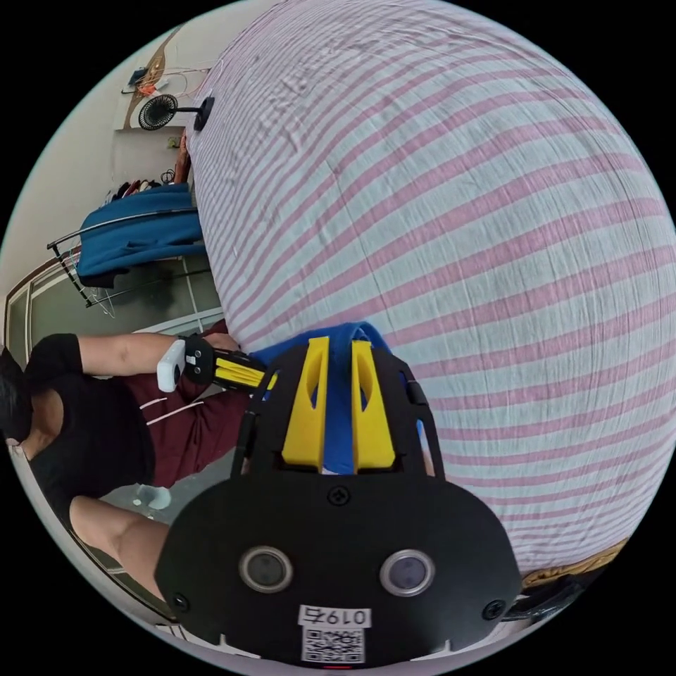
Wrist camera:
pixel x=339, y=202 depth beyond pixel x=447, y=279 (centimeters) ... 4.1
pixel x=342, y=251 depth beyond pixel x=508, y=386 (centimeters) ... 7.3
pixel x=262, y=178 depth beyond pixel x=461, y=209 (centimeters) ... 15.2
